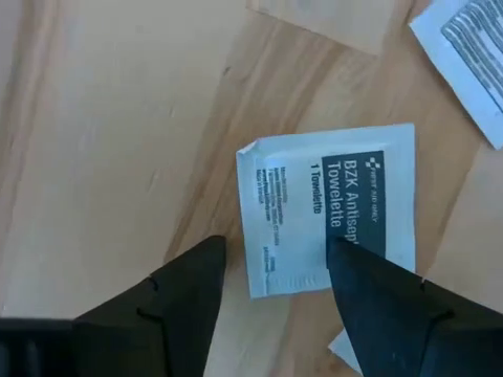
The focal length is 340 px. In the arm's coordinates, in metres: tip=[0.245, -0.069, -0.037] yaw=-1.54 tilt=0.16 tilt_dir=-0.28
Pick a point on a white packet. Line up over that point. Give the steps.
White packet: pixel (495, 42)
Spot straight below the gripper: (269, 248)
Offset right in the picture ≈ 0.066 m
Offset up in the picture ≈ 0.064 m
Picture right, in the arm's axes = (cos(yaw), sin(yaw)) = (cos(-1.54), sin(-1.54)) = (0.031, -1.000)
Picture up, in the arm's axes = (-sin(yaw), cos(yaw)) = (1.000, 0.031)
Move = offset right · picture right + offset up · picture up = 0.066 · (0.031, -1.000) + 0.064 · (1.000, 0.031) = (0.066, -0.064) m
Target = tip + move = (0.245, -0.069) + (0.066, -0.064) = (0.311, -0.133) m
Length of the move = √(0.066² + (-0.064)²) = 0.092 m
Lined up before moving (within 0.02 m)? 0.092 ≥ 0.02, so no
